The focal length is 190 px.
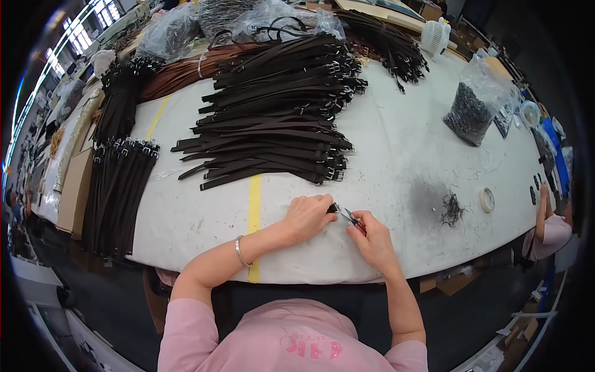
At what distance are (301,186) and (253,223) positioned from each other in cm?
12.4

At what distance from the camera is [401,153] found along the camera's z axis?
0.44 metres

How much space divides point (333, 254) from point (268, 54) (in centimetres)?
50.9

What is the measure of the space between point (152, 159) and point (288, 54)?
18.10 inches

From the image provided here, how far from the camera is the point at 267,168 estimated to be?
0.40m

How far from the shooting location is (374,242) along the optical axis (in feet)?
0.97

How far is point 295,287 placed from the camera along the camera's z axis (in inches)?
18.58

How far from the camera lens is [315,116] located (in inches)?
16.51

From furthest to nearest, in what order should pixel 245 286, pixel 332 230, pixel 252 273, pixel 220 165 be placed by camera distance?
pixel 245 286, pixel 220 165, pixel 332 230, pixel 252 273

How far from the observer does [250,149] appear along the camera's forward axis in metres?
0.40

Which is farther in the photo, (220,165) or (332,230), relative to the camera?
(220,165)

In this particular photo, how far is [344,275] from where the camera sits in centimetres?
33.8

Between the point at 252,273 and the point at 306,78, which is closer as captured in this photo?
the point at 252,273

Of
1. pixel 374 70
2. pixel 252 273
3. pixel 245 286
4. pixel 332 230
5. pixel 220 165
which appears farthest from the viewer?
pixel 374 70

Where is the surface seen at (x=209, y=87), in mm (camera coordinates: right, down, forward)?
(-258, -310, 479)

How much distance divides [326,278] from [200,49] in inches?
35.07

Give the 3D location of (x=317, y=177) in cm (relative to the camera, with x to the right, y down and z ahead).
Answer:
(4.7, -2.4, 38.7)

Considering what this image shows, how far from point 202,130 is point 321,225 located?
0.34 meters

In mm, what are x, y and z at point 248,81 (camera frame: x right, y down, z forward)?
(-119, -277, 424)

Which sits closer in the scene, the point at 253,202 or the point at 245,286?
the point at 253,202

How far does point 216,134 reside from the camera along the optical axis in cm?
40.1

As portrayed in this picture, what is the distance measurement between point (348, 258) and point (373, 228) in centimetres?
9.0

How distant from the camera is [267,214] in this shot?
37.5 centimetres
